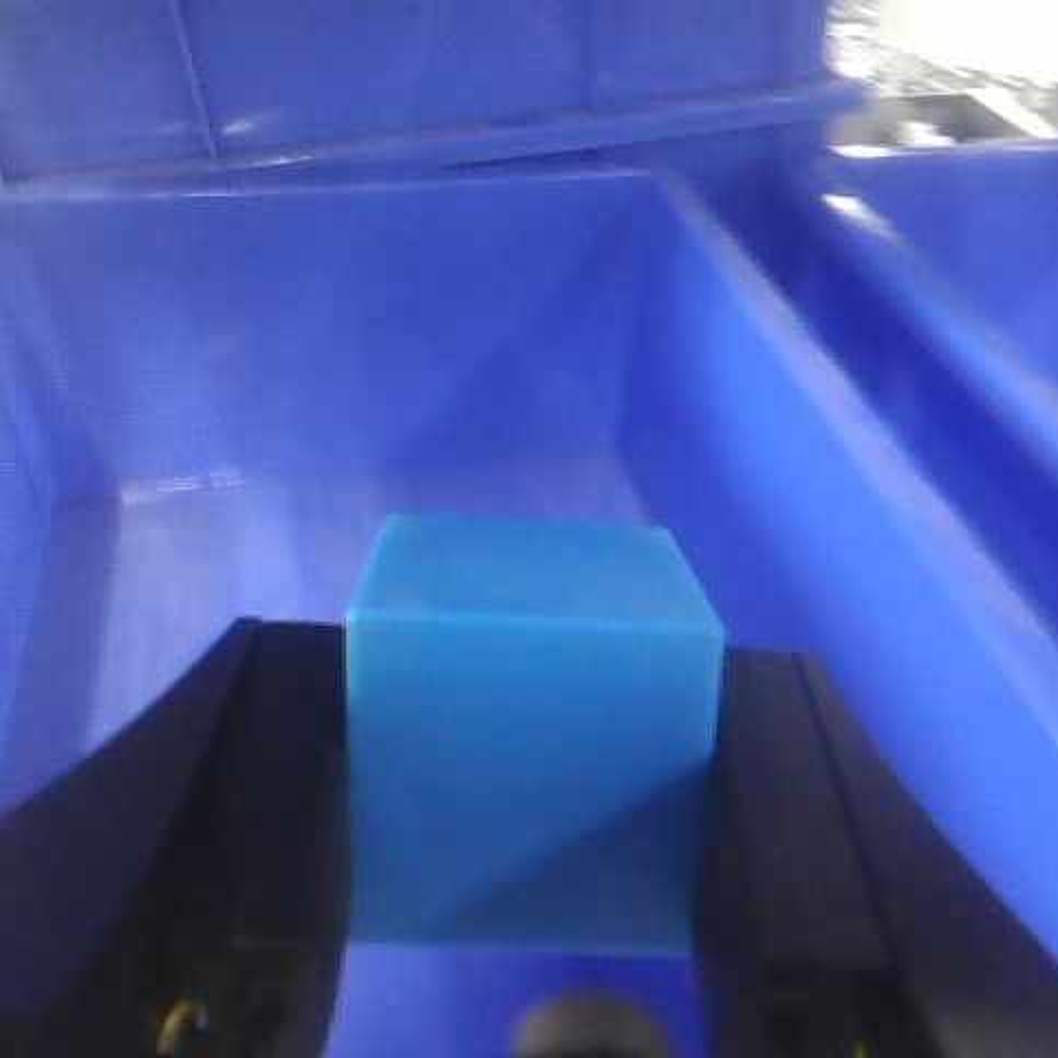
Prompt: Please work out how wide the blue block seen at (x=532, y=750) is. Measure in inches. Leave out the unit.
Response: 1.3

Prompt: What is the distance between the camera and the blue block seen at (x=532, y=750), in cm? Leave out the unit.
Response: 9.8

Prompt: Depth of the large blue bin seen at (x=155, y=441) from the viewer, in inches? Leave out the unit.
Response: 22.1

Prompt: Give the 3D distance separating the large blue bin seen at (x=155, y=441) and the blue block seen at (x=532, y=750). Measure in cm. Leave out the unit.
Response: 49.8

